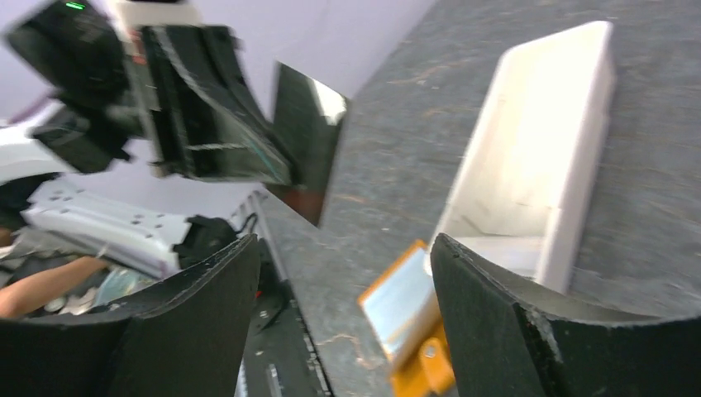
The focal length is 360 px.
Check whether the distance from the camera to the point at column 441, row 259 is below 0.06 m. -> No.
What depth would a depth sensor at the camera report for the point at column 183, row 311? -> 0.080 m.
Distance, the point at column 495, row 285 to the point at column 366, row 317? -> 0.334 m.
What is the depth value of the point at column 366, row 317? -> 0.404 m.
